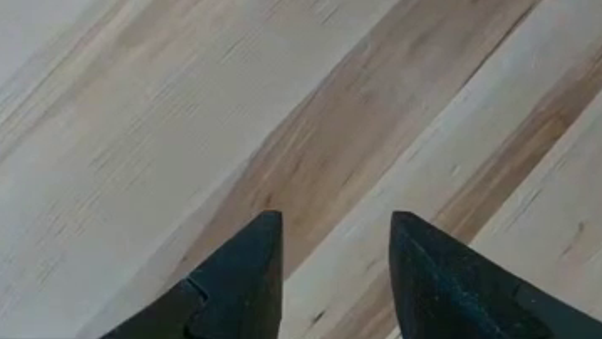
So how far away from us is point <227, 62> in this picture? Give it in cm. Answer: About 21.6 cm.
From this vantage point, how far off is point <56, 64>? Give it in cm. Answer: That's 20.9 cm.
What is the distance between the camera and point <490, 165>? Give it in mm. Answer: 224 mm, roughly.
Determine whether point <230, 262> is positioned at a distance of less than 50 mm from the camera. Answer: no
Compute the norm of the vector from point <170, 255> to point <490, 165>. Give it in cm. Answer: Best guess: 13.4 cm.
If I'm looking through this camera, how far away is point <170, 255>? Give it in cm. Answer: It's roughly 21.1 cm from the lens.
